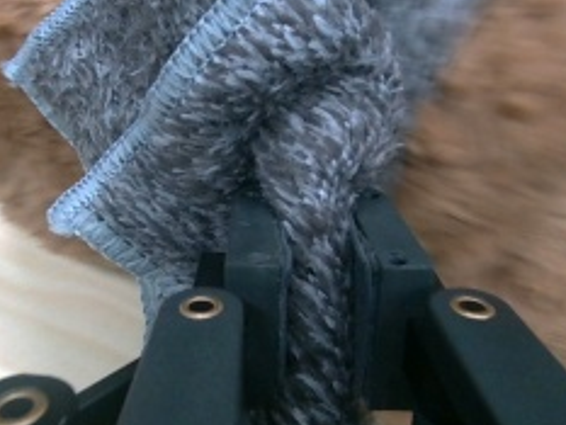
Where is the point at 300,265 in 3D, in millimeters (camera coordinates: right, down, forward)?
(3, 9, 86)

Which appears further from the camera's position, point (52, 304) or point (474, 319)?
point (52, 304)

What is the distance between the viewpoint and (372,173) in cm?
9.3

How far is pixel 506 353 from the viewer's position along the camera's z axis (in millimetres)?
63

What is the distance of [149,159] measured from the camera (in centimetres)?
9.0

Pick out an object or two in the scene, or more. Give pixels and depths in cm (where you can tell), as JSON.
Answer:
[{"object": "grey fluffy cloth", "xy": [256, 81], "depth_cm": 8.2}, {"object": "brown teddy bear", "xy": [533, 117]}]

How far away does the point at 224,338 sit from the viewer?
2.54 inches

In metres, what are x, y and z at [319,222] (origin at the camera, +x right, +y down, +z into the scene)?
(0.006, 0.002, 0.086)

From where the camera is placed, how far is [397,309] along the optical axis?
77 millimetres

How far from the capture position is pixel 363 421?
8.8cm

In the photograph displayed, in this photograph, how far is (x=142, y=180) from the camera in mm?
93

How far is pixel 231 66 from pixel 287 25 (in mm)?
11

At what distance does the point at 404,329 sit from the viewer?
0.258ft

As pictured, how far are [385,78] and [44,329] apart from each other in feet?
0.610

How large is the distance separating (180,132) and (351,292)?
3.8cm

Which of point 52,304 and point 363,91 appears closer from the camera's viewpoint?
point 363,91

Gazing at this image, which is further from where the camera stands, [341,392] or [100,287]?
[100,287]

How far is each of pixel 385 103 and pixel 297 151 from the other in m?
0.018
